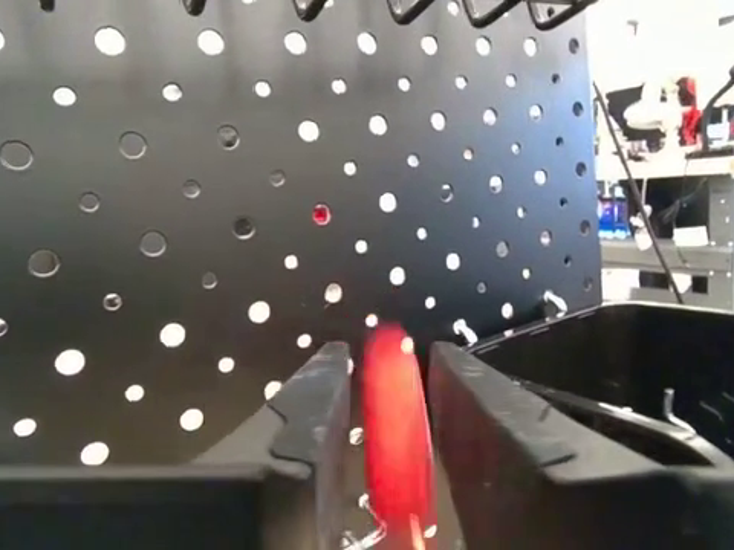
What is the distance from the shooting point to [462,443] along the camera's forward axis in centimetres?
8.8

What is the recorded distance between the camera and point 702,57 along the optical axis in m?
1.61

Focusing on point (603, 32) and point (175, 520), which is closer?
point (175, 520)

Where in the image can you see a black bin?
(688, 382)

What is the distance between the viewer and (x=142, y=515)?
0.04 m

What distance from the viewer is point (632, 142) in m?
1.79

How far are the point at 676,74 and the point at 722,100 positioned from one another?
16.6cm

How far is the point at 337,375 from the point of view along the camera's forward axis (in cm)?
8.4

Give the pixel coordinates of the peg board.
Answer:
(168, 229)

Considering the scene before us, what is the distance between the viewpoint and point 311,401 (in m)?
0.07

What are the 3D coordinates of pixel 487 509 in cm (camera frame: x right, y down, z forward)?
(1.9, 3.7, 7.8)

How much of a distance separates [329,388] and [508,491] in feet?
0.10

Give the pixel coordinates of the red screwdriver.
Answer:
(395,413)

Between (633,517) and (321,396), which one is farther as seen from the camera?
(321,396)

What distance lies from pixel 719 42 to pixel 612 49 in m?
0.32

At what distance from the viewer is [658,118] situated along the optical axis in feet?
5.71

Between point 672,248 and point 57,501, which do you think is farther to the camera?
point 672,248

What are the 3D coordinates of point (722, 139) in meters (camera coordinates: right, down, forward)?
(1.136, -0.433, 1.600)

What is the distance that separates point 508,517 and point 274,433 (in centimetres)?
3.6

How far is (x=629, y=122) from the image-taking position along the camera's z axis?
1.81 m
